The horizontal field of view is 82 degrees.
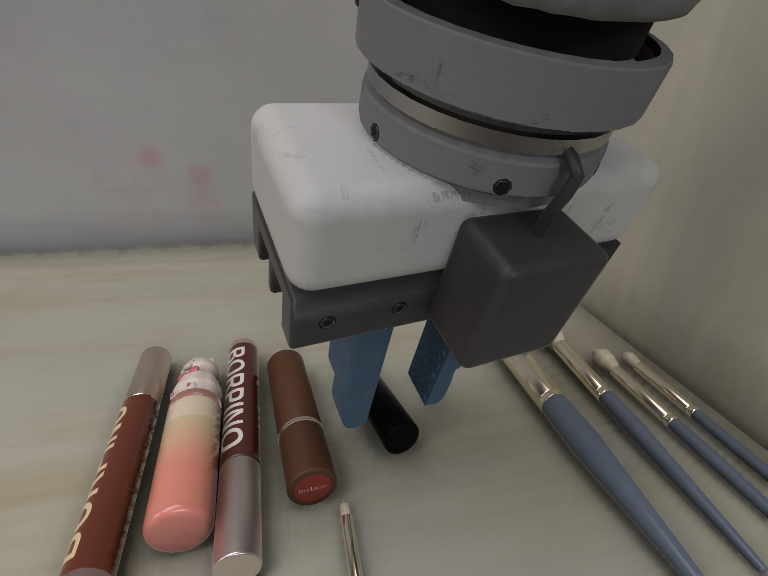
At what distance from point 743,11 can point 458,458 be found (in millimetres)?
254

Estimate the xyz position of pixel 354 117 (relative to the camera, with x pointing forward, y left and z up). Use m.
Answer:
(0.114, 0.008, 0.044)

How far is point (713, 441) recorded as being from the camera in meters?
0.221

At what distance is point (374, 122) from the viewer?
0.337 feet

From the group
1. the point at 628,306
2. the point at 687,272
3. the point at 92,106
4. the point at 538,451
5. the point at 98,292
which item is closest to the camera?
the point at 538,451

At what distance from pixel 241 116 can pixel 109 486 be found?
32.6 cm

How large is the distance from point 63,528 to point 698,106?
0.356 m

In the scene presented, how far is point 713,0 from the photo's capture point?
0.751ft

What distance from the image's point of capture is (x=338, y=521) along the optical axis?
0.577 feet

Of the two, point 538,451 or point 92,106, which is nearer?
point 538,451

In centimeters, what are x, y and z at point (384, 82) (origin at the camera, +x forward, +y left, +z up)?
(9.7, 0.0, 4.5)

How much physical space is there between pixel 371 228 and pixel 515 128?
0.035 m

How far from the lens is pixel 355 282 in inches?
4.25

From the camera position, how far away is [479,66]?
0.078 metres

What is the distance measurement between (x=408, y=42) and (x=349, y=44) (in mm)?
356

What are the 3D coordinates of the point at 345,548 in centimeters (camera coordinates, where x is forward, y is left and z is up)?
(16.3, 1.4, -9.6)

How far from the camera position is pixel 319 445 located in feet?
0.613

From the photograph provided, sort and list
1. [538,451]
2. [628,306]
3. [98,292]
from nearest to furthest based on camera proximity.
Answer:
[538,451] < [628,306] < [98,292]

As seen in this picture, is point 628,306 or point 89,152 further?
point 89,152

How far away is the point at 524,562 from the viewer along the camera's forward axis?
0.535 feet

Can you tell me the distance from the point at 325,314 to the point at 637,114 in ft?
0.268

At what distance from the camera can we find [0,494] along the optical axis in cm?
18.2

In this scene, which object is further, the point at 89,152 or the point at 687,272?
the point at 89,152
